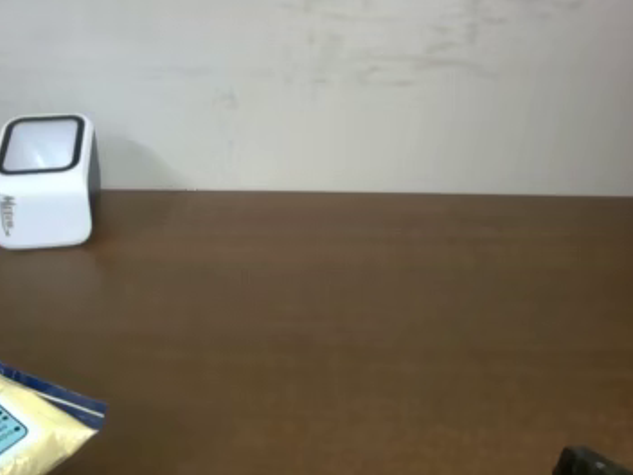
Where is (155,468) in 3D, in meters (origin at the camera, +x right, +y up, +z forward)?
(-0.085, -0.122, 0.297)

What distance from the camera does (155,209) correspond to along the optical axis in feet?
1.918

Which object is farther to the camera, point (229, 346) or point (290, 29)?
point (290, 29)

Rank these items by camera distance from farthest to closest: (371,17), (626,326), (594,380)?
1. (371,17)
2. (626,326)
3. (594,380)

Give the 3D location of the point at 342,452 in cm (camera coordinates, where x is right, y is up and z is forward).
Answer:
(1.4, -11.6, 31.4)

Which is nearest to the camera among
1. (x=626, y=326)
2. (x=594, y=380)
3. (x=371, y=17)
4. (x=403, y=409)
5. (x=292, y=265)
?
(x=403, y=409)

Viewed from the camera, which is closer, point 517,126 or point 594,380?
point 594,380

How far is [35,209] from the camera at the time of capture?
1.594 ft

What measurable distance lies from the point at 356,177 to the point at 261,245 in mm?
154

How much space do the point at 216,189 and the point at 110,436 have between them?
1.168 ft

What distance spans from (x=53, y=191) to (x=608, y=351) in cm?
44.3

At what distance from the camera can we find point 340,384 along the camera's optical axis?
0.361 m

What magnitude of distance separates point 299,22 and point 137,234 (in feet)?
0.816

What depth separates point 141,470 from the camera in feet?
0.969

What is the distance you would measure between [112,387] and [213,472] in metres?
0.096

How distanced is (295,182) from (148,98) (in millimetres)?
175

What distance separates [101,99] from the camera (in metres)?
0.582

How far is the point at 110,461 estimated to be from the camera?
0.299 m

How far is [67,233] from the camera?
501mm

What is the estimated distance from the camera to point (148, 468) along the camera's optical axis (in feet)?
0.974

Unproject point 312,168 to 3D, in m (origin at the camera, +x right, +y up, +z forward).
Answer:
(-0.006, 0.072, 0.619)

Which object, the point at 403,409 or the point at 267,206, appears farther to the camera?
the point at 267,206

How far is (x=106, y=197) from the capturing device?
0.610 meters
